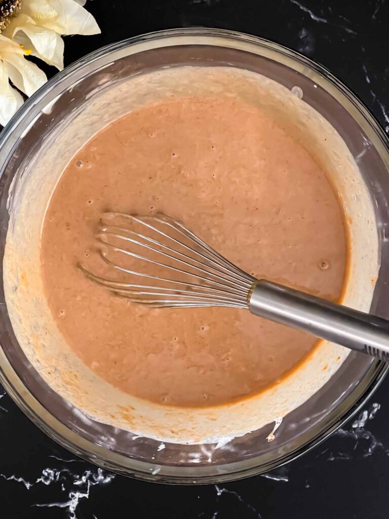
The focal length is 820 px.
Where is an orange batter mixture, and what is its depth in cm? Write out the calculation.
Location: (222, 210)
Endpoints: (139, 395), (246, 104)
Apparent size = sqrt((246 - 139)^2 + (395 - 104)^2) = 310 px
Real size ≈ 21.6 cm
Depth = focal length * real size / apparent size = 820 * 21.6 / 310 = 57.1 cm
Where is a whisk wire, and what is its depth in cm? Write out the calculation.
Location: (180, 260)
Endpoints: (100, 242), (247, 293)
Apparent size = sqrt((247 - 100)^2 + (293 - 242)^2) = 156 px
Real size ≈ 10.8 cm
Depth = focal length * real size / apparent size = 820 * 10.8 / 156 = 56.8 cm
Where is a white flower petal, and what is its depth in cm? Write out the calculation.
Location: (39, 41)
Endpoints: (14, 21), (63, 60)
Apparent size = sqrt((63 - 14)^2 + (60 - 21)^2) = 63 px
Real size ≈ 4.1 cm
Depth = focal length * real size / apparent size = 820 * 4.1 / 63 = 53.4 cm
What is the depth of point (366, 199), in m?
0.55
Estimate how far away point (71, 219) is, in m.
0.57
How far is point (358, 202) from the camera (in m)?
0.56
